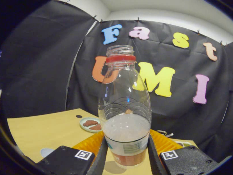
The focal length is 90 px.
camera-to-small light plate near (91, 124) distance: 23.4 inches
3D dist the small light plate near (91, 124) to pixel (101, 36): 49.6 inches
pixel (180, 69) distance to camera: 27.4 inches
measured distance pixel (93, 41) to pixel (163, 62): 39.1 inches
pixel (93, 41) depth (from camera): 45.9 inches
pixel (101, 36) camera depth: 45.2 inches
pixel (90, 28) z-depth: 49.4 inches
